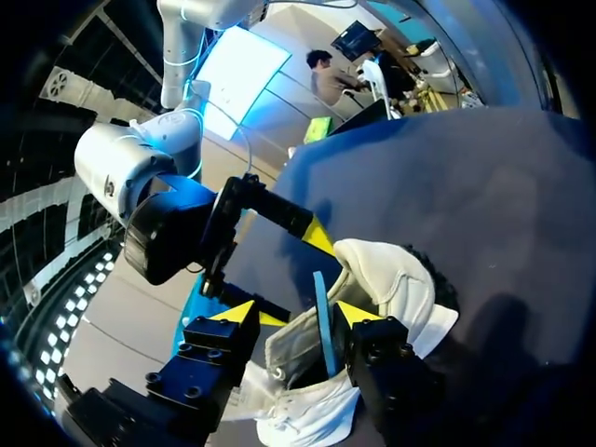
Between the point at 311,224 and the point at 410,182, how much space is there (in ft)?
0.600

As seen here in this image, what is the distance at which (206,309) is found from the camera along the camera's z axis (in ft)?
1.558

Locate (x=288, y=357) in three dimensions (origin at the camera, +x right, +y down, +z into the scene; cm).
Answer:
(-0.7, 11.5, 14.9)

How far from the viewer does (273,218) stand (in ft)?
0.540

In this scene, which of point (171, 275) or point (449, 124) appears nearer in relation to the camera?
point (171, 275)

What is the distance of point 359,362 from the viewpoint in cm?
6.5

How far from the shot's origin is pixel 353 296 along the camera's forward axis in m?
0.156

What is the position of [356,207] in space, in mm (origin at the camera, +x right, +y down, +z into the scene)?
(103, -36, 327)

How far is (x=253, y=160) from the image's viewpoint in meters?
2.101

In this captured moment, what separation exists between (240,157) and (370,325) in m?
2.268

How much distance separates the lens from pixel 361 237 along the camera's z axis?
0.281 meters

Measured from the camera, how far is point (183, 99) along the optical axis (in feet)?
1.372

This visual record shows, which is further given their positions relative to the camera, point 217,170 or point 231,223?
point 217,170

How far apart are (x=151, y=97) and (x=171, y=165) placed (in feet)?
14.155

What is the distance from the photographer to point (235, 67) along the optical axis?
4.023 ft

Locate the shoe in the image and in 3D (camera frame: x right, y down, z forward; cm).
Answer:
[397,280], at (5.8, 3.0, 9.9)

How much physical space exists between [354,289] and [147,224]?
0.528 ft
